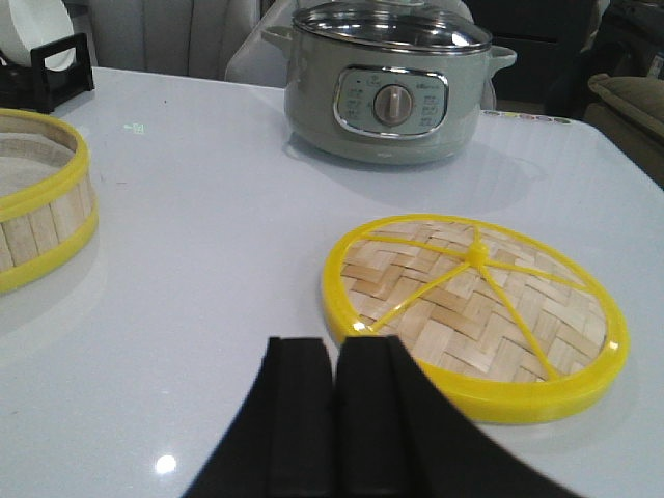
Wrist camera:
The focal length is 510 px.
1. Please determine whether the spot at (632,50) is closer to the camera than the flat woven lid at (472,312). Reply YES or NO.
NO
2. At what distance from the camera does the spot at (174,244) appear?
43.3 centimetres
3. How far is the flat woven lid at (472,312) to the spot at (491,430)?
7.3 centimetres
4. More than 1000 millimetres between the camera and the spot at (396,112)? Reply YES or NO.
NO
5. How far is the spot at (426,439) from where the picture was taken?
7.7 centimetres
